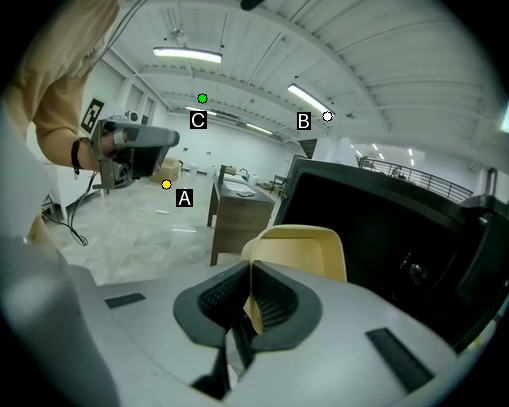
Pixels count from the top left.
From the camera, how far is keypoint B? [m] approx. 2.06 meters
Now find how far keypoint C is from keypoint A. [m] approx. 3.25 meters
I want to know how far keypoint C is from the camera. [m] approx. 3.25 meters
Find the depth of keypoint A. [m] approx. 2.93 meters
